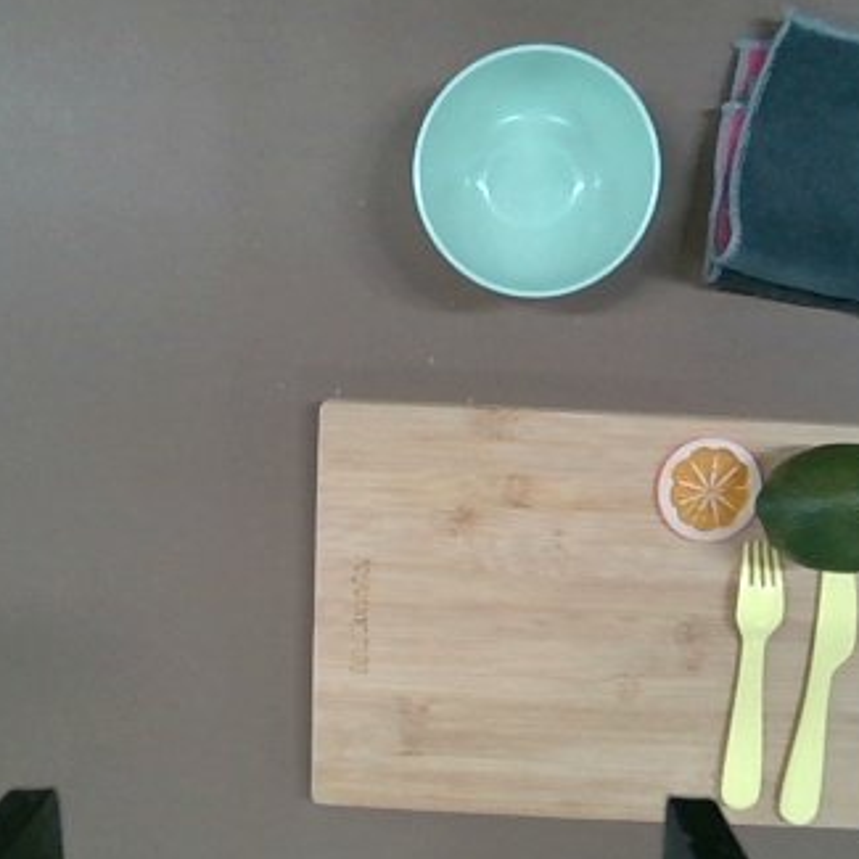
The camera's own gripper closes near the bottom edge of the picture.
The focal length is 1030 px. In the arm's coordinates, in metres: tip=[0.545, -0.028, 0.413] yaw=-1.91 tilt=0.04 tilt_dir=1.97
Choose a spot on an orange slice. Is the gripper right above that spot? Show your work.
Orange slice: pixel (707, 482)
Where the gripper would land: (436, 451)
Offset right in the picture ≈ 0.146 m
Offset up in the picture ≈ -0.017 m
Picture right, in the arm's axes = (cos(yaw), sin(yaw)) = (cos(-1.91), sin(-1.91)) = (-0.333, -0.943)
Picture up, in the arm's axes = (-sin(yaw), cos(yaw)) = (0.943, -0.333)
Move = offset right · picture right + offset up · picture up = 0.146 · (-0.333, -0.943) + (-0.017) · (0.943, -0.333) = (-0.065, -0.132) m
New position = tip + move = (0.545, -0.028) + (-0.065, -0.132) = (0.480, -0.160) m
Length of the move = √((-0.065)² + (-0.132)²) = 0.147 m
Lined up (within 0.02 m)? 0.147 ≥ 0.02, so no
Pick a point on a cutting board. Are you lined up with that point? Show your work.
Cutting board: pixel (524, 643)
Where the gripper would land: (436, 451)
Offset right in the picture ≈ 0.047 m
Offset up in the picture ≈ -0.111 m
Picture right, in the arm's axes = (cos(yaw), sin(yaw)) = (cos(-1.91), sin(-1.91)) = (-0.333, -0.943)
Picture up, in the arm's axes = (-sin(yaw), cos(yaw)) = (0.943, -0.333)
Move = offset right · picture right + offset up · picture up = 0.047 · (-0.333, -0.943) + (-0.111) · (0.943, -0.333) = (-0.120, -0.007) m
New position = tip + move = (0.545, -0.028) + (-0.120, -0.007) = (0.425, -0.035) m
Length of the move = √((-0.120)² + (-0.007)²) = 0.120 m
Lined up (within 0.02 m)? 0.120 ≥ 0.02, so no
